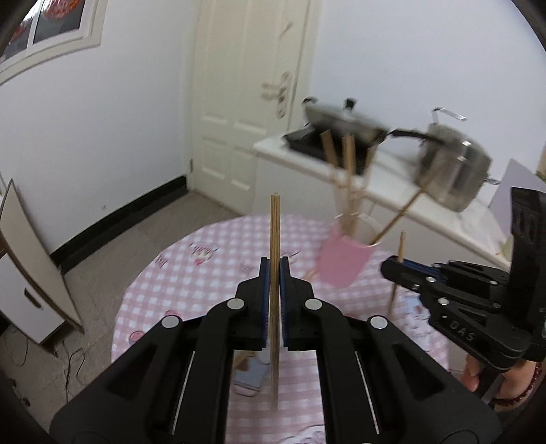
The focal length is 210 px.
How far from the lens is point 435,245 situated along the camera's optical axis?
0.45 metres

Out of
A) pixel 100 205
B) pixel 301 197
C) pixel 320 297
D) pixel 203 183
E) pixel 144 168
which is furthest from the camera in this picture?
pixel 203 183

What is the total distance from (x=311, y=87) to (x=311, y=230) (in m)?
0.78

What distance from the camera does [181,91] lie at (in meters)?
1.29

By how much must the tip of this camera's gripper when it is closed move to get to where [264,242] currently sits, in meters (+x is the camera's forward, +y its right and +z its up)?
(0.277, -0.019, -0.028)

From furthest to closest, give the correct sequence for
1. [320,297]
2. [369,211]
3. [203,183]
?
[203,183] → [369,211] → [320,297]

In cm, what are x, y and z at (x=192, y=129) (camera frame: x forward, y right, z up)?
(144.6, -63.2, 61.8)

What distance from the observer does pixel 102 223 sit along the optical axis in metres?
1.13

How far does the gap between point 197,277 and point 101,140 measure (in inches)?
49.78

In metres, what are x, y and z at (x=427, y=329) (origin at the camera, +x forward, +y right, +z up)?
(0.262, 0.277, -0.216)

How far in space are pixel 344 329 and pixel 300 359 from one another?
0.23m

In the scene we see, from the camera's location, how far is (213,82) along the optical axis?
1.15 meters

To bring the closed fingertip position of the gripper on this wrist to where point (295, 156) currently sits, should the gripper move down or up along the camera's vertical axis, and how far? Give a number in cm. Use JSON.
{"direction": "up", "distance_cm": 19.5}

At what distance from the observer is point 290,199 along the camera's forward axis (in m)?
0.65

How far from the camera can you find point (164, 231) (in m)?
1.32

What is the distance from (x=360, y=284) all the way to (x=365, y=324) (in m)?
0.32

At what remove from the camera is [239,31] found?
886 millimetres

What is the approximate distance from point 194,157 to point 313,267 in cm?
150.3

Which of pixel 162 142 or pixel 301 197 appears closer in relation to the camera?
pixel 301 197

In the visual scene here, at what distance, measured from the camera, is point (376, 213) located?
0.52m

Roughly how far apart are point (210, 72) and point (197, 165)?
29.23 inches

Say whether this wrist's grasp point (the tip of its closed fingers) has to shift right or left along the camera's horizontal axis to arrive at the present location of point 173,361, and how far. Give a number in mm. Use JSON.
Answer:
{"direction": "left", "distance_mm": 34}

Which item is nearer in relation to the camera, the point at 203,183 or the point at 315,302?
the point at 315,302

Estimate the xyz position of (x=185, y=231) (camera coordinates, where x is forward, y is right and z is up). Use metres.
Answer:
(1.352, -0.610, -0.140)

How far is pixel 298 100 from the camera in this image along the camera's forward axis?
3.126 feet

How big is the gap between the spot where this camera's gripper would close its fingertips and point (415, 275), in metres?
0.11

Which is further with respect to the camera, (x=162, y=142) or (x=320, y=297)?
(x=162, y=142)
